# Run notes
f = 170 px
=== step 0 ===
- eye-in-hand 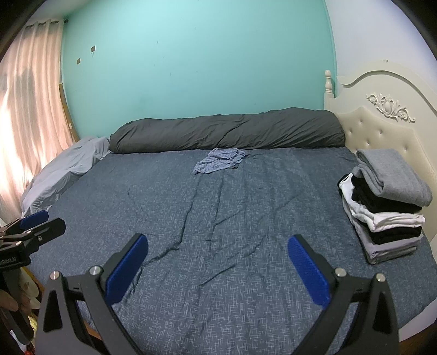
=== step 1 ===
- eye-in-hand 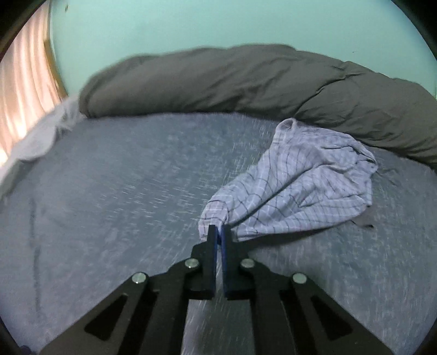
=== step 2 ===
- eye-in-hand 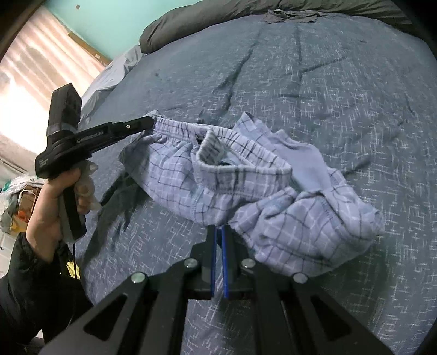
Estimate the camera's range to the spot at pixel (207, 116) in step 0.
114.9cm.
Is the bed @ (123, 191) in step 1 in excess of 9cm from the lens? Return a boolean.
True
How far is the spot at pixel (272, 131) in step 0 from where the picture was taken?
98.7cm.
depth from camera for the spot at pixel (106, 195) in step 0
75.5cm.
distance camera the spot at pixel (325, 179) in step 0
68.5cm.
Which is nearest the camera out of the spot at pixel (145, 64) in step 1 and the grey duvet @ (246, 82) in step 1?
The grey duvet @ (246, 82) in step 1.
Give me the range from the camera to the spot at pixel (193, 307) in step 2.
12.5cm.
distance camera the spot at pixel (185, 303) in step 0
33.3cm.
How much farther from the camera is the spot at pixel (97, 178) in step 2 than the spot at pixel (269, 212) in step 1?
17.8cm.
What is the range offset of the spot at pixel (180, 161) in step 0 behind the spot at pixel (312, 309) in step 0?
71.9cm.
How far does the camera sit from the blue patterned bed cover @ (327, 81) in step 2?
16.2cm.
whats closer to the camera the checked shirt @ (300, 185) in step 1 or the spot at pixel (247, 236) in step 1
The spot at pixel (247, 236) in step 1.
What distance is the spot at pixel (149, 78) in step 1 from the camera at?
38.0cm.
